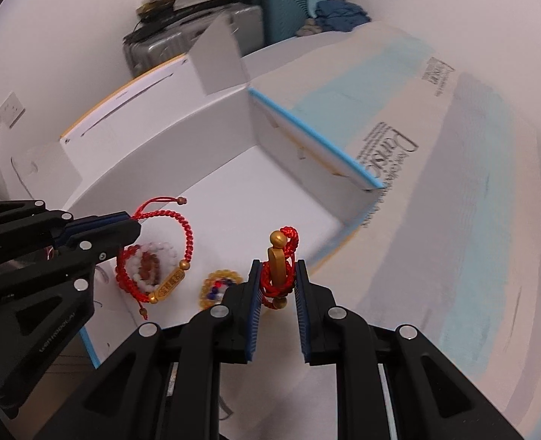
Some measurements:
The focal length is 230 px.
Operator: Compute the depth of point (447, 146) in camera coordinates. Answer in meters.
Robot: 0.410 m.
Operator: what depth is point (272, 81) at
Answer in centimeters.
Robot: 50.4 cm.
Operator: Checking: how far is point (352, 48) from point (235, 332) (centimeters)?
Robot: 86.4 cm.
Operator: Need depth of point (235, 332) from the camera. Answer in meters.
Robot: 0.073 m.
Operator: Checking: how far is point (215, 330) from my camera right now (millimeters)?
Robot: 71 mm.
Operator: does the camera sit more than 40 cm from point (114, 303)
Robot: Nope.
